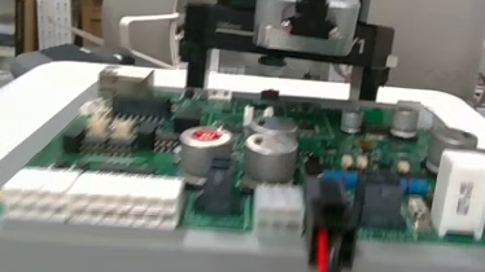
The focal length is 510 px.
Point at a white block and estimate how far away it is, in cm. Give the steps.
Location: (463, 191)
Endpoints: (455, 232), (471, 152)
Span in pixels = √((471 − 455)² + (232 − 152)²) = 82 px
Actual span ≈ 2.5 cm
Depth = focal length × actual span / span in pixels = 510 × 2.5 / 82 = 15.5 cm
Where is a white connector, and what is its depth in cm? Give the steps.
Location: (272, 207)
Endpoints: (254, 209), (304, 209)
Span in pixels = 304 − 254 = 50 px
Actual span ≈ 1.5 cm
Depth = focal length × actual span / span in pixels = 510 × 1.5 / 50 = 15.3 cm
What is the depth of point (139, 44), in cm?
165.2
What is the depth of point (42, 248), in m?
0.140
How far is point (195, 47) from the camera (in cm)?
28.3
